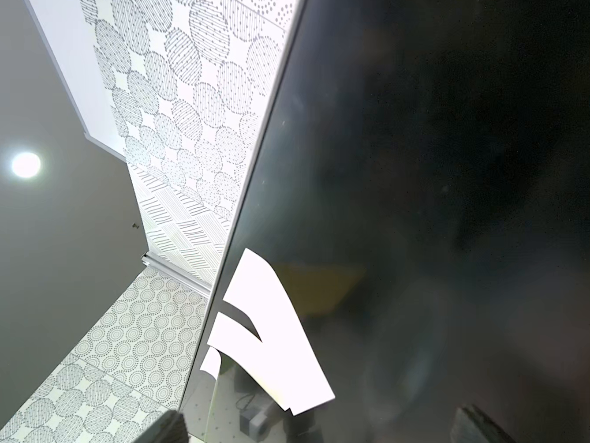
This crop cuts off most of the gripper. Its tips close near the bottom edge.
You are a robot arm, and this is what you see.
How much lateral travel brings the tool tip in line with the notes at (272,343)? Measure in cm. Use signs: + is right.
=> -2.6
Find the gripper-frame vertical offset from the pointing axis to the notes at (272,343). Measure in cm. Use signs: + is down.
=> 3.2
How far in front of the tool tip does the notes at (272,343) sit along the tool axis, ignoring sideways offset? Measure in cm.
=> 6.9
